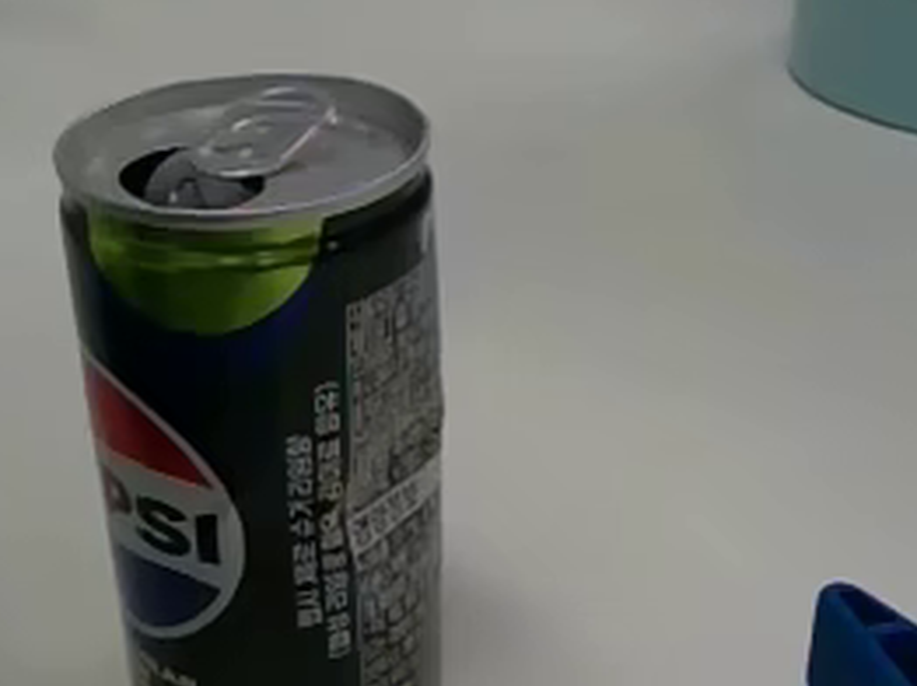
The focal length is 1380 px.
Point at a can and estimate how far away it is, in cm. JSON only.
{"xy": [257, 316], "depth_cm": 17.2}
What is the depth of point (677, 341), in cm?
33.5
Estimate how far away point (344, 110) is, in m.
0.20
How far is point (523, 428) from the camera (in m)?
0.31
